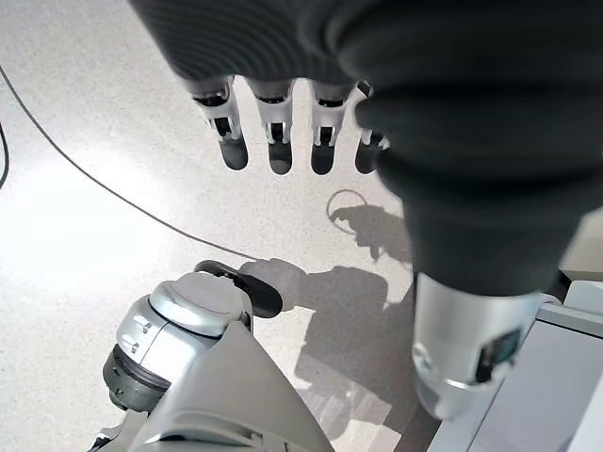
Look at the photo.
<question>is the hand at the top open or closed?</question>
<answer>Open, fingers extended</answer>
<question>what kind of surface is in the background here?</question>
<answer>It's a pale, speckled floor with light glaring off it on the left.</answer>
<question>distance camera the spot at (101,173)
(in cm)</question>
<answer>Around 58.4cm.</answer>
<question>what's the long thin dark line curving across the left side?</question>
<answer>Looks like a thin cable</answer>
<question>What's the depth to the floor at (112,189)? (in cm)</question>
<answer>Around 58.8cm.</answer>
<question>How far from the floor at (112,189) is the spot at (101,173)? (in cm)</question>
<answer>Around 3.7cm.</answer>
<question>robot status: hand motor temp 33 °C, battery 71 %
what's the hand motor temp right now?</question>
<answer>The hand motor is at 33 °C.</answer>
